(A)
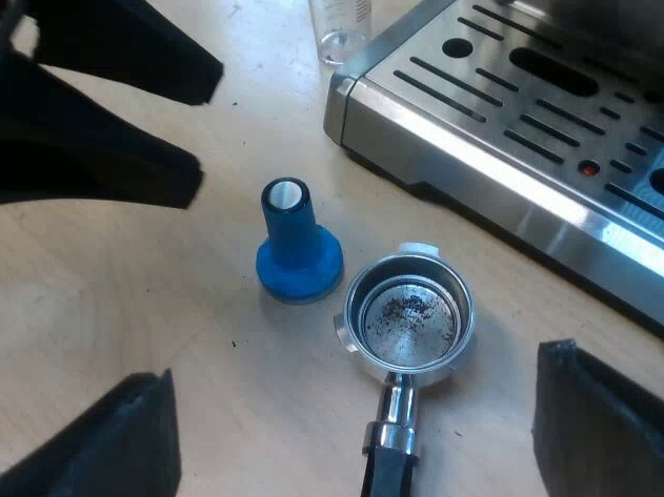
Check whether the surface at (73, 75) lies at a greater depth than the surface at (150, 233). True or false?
True.
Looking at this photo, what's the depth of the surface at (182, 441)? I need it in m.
0.331
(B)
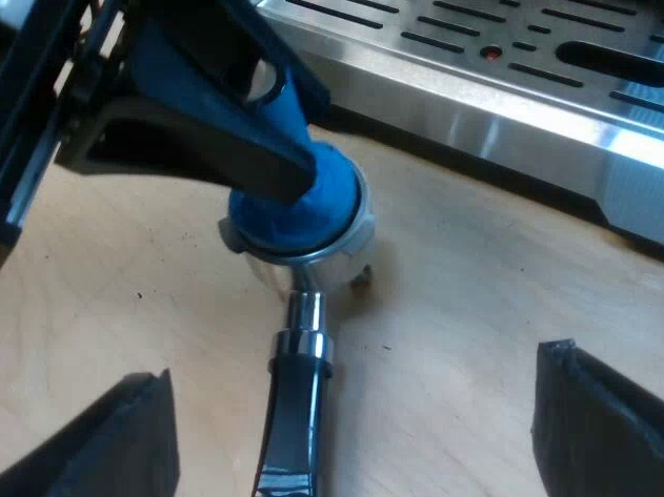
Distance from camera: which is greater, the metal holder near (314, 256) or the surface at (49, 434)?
surface at (49, 434)
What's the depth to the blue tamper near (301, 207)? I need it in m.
0.237
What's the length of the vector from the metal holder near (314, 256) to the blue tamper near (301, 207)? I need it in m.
0.021
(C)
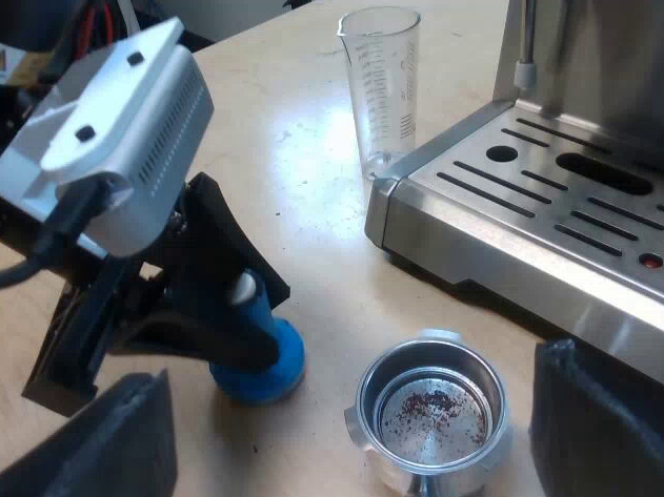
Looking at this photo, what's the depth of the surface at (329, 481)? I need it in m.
0.297
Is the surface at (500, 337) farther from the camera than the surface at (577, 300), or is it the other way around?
surface at (500, 337)
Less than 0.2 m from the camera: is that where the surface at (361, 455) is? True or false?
False.
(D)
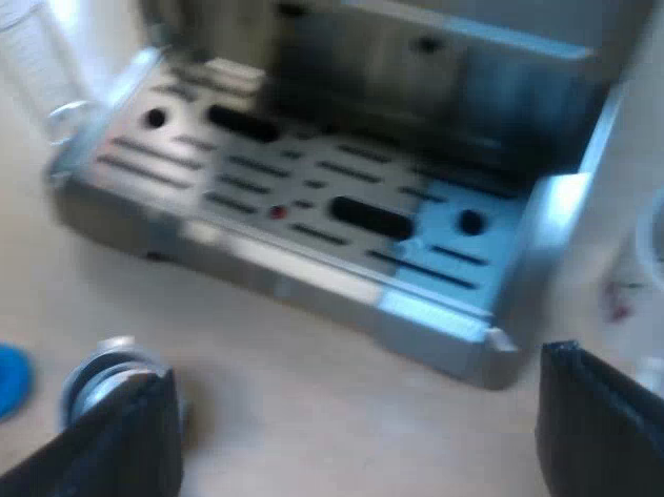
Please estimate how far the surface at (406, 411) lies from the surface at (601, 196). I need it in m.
0.203
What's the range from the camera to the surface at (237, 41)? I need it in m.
0.430
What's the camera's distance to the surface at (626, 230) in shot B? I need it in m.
0.297
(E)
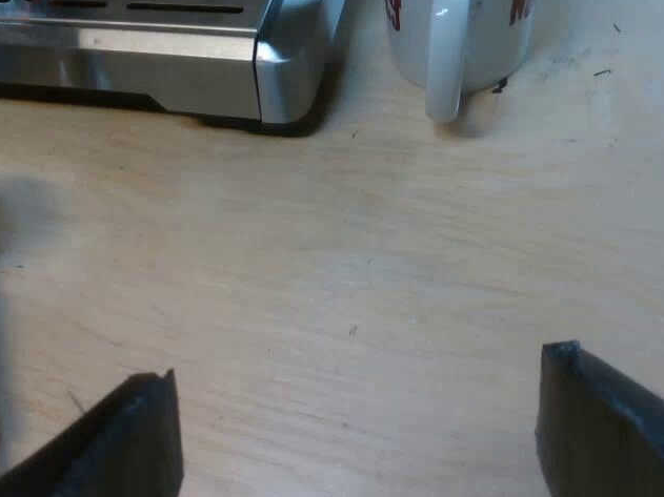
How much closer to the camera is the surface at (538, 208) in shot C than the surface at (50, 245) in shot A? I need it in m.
0.067
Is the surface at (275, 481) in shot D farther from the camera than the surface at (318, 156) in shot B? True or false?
True.
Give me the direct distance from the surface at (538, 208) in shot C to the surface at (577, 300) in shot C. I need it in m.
0.061
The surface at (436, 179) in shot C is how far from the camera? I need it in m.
0.375
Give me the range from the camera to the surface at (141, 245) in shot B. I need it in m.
0.351
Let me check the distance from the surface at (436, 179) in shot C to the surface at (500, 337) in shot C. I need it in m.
0.097
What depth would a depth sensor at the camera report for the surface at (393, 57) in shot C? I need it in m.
0.414
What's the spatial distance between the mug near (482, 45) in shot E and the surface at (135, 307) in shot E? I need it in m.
0.221
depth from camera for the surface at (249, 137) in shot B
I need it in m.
0.198
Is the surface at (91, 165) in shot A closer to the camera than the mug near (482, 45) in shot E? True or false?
True.
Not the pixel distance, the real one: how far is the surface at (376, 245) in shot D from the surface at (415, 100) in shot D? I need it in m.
0.098
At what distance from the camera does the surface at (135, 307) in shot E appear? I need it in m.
0.323
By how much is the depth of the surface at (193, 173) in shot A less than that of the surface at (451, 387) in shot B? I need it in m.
0.040
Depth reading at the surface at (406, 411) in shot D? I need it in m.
0.381
